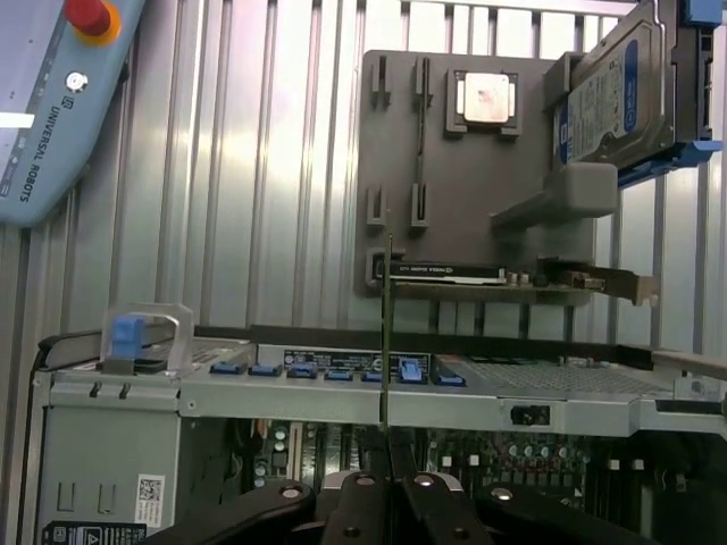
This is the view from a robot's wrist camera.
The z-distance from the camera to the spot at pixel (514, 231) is 0.385 meters.
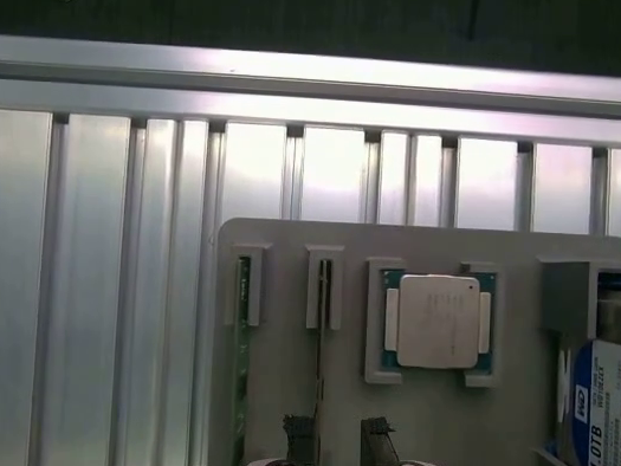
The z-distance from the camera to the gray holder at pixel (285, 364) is 0.222 meters.
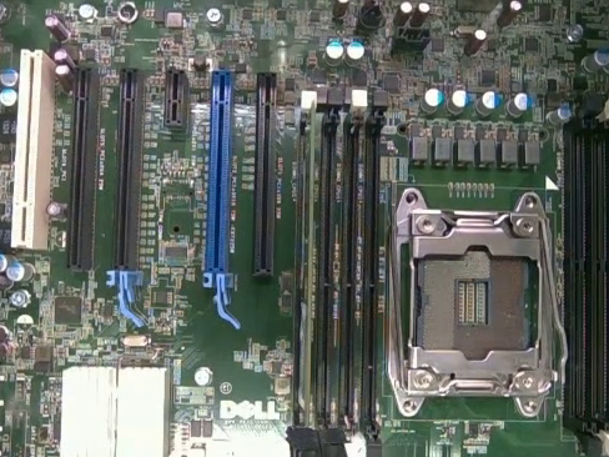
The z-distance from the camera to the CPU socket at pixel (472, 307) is 0.223 meters.
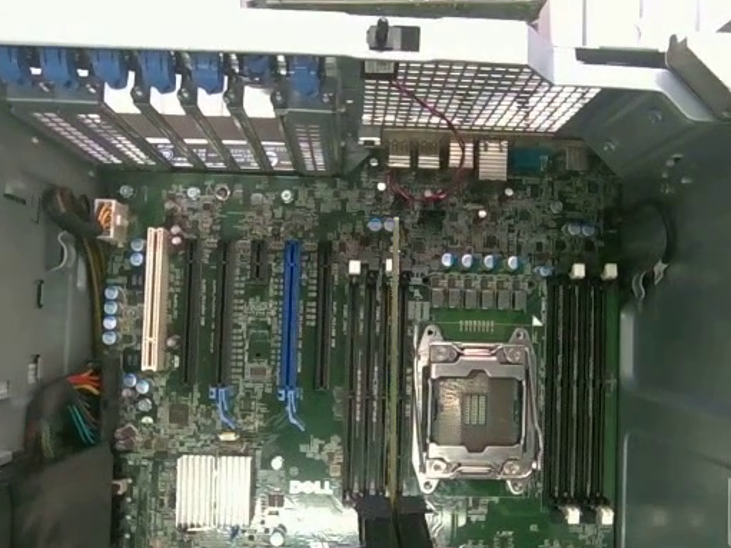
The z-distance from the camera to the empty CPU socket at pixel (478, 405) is 0.346 meters.
